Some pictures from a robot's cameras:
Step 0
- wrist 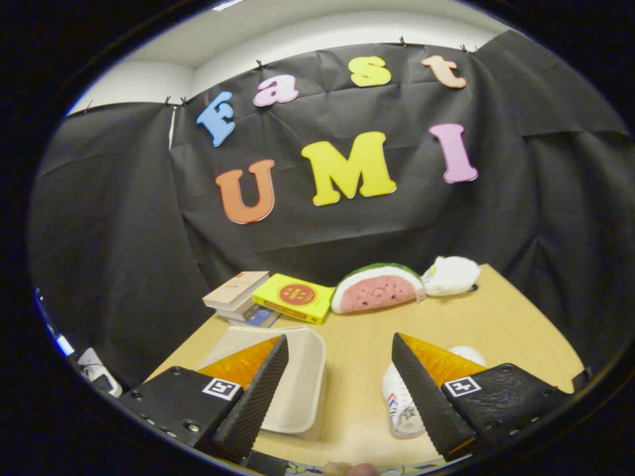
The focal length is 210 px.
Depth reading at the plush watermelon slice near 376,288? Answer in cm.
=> Approx. 59.8 centimetres
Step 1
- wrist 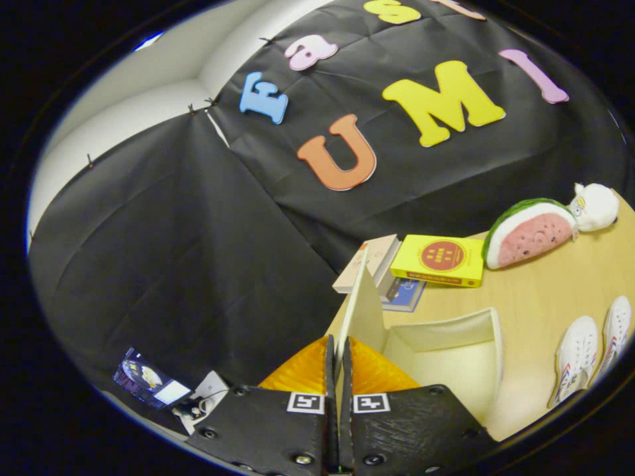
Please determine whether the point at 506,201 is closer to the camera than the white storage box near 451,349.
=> No
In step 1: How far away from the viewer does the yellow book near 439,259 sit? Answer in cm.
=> Approx. 52.1 centimetres
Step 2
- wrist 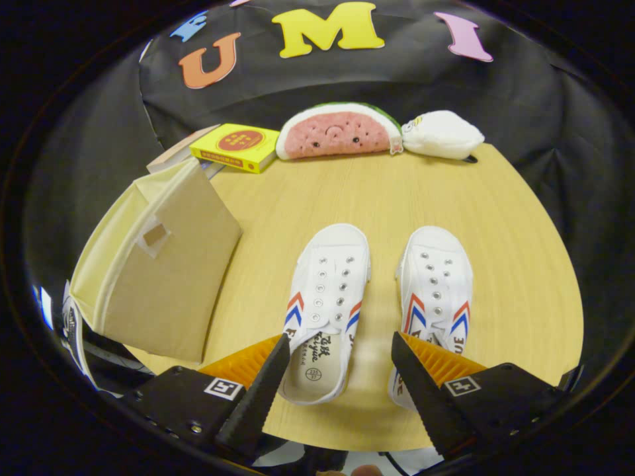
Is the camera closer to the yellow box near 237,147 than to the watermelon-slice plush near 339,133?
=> No
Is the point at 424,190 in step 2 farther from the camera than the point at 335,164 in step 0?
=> No
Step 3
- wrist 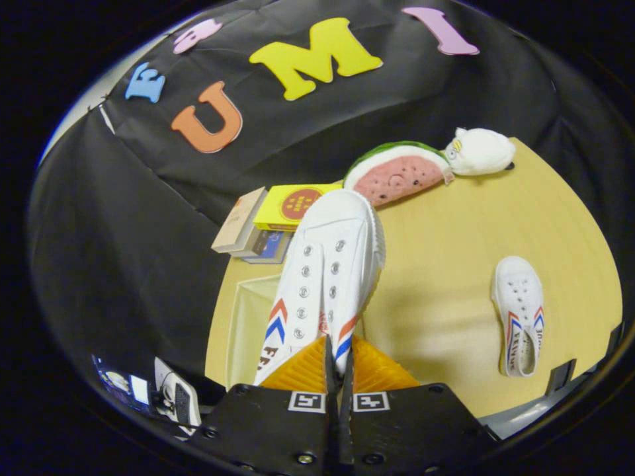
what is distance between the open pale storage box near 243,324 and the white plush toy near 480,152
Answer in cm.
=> Approx. 67.0 centimetres
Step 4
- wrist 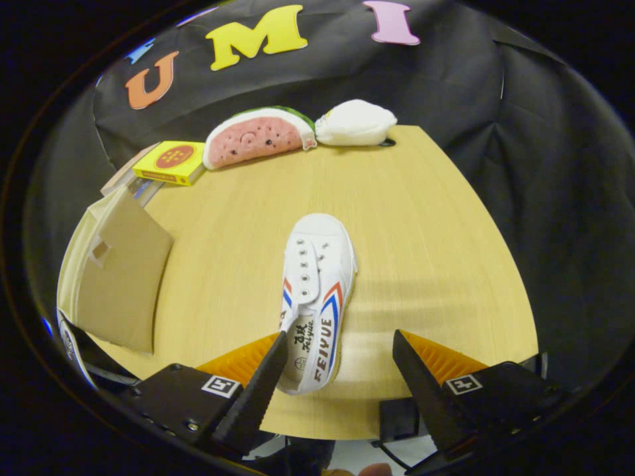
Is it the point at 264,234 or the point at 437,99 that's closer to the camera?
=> The point at 264,234
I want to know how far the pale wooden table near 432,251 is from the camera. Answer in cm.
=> Approx. 24.7 centimetres
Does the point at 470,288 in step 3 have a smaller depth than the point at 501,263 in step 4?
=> No
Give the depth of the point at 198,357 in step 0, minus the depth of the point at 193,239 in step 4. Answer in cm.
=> 13.4 centimetres
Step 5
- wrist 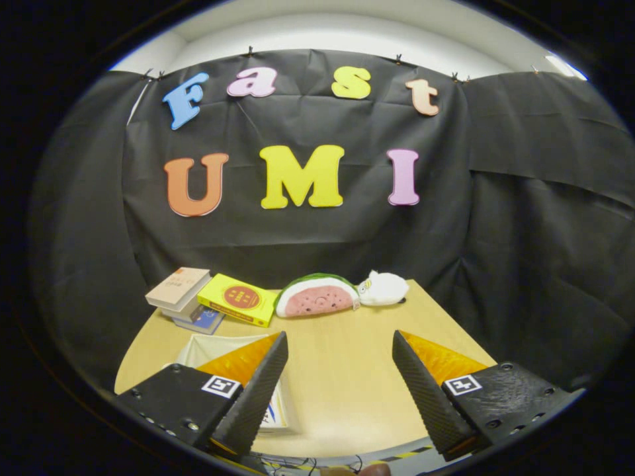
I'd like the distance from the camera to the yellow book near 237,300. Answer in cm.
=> Approx. 66.2 centimetres
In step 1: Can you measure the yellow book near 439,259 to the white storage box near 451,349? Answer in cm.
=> Approx. 30.2 centimetres
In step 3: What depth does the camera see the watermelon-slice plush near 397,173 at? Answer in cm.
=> Approx. 46.1 centimetres
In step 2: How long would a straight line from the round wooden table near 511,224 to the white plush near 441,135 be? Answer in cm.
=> Approx. 25.8 centimetres
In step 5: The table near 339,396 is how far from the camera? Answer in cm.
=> Approx. 35.4 centimetres
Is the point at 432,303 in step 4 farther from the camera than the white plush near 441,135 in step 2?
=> No
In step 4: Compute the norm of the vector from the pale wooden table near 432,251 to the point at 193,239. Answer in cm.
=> Approx. 40.0 centimetres
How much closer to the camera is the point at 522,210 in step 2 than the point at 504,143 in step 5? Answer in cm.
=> 35.1 centimetres
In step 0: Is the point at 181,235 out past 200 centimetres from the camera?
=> No
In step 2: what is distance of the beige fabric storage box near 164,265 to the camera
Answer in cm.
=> Approx. 17.8 centimetres
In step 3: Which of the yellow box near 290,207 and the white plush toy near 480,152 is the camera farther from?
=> The yellow box
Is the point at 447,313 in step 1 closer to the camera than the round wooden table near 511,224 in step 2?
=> No
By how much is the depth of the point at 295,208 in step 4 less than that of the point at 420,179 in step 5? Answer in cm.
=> 54.8 centimetres
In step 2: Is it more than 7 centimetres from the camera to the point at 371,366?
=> Yes
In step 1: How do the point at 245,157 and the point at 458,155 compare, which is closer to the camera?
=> The point at 458,155
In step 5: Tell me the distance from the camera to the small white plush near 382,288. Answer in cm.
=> Approx. 70.7 centimetres
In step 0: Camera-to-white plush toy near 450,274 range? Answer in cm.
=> Approx. 53.6 centimetres
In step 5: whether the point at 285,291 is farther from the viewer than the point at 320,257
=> No
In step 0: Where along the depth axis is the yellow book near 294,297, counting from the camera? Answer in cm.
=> Approx. 67.1 centimetres
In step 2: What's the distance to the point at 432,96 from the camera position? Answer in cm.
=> Approx. 46.6 centimetres
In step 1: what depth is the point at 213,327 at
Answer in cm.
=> Approx. 77.8 centimetres
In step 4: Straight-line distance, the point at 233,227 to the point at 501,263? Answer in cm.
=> Approx. 42.3 centimetres
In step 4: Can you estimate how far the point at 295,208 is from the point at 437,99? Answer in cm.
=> Approx. 69.8 centimetres
